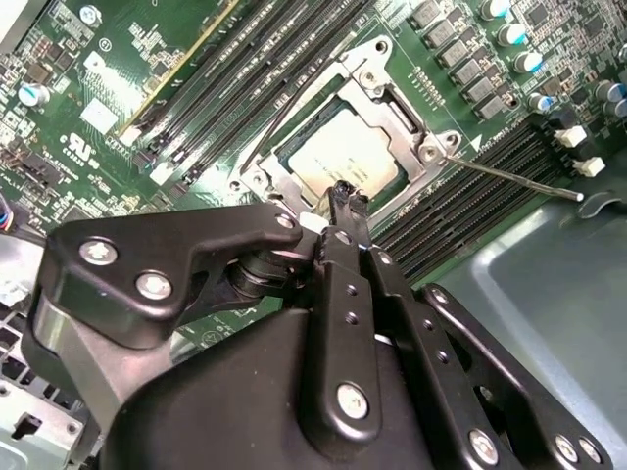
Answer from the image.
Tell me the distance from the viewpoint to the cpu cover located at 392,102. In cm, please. Roughly 17.6 centimetres.
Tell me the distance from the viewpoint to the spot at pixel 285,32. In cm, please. Roughly 16.4 centimetres.
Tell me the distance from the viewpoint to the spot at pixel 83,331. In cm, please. Roughly 6.6 centimetres.
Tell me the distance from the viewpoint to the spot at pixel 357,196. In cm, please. Roughly 16.1 centimetres.
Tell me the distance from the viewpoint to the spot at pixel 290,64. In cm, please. Roughly 17.0 centimetres.
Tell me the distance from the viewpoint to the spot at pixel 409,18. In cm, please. Roughly 16.5 centimetres.
